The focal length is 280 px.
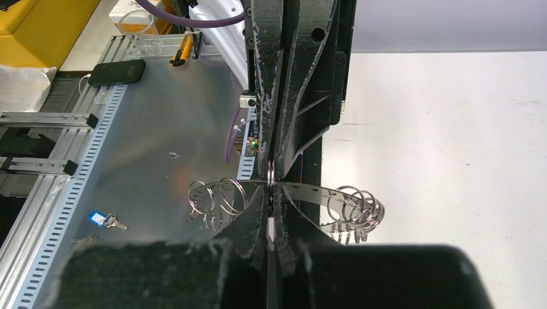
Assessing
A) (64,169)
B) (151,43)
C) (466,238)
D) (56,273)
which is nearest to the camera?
(466,238)

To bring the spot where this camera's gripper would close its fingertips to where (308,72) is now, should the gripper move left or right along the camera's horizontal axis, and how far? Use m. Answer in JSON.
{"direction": "right", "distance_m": 0.020}

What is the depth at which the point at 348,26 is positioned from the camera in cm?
18.9

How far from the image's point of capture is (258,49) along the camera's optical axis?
6.37 inches

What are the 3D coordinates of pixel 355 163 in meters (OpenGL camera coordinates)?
(0.158, -0.014, -0.544)

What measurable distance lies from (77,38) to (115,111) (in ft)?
6.001

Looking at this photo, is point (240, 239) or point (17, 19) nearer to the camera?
point (240, 239)

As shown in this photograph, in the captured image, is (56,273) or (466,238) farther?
(56,273)

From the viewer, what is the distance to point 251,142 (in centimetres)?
58.9

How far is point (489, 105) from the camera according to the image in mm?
570

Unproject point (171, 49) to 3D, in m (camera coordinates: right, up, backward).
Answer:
(-0.277, 0.293, -0.751)

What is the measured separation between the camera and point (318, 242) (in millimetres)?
75

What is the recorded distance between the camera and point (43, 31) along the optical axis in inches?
68.87

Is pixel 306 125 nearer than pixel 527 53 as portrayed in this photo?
Yes

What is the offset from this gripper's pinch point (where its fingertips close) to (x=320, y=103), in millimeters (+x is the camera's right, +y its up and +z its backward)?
(34, 54, -43)

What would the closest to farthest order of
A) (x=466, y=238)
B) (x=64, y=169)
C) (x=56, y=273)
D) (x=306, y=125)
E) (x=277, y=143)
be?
(x=277, y=143), (x=306, y=125), (x=466, y=238), (x=56, y=273), (x=64, y=169)

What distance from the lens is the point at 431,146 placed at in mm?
542

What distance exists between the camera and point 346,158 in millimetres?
551

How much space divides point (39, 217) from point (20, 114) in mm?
293

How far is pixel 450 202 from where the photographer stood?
490mm

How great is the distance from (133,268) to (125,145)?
67.4 cm

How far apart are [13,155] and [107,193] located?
0.284 metres

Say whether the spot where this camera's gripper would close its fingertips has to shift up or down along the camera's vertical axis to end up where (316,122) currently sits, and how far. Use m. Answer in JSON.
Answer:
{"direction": "up", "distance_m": 0.042}

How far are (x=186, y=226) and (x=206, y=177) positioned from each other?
102mm

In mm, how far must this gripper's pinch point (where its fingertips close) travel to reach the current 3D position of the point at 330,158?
421

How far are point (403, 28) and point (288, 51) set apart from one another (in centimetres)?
61.5

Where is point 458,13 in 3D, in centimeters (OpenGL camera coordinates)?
(40.5, 31.4, -60.4)
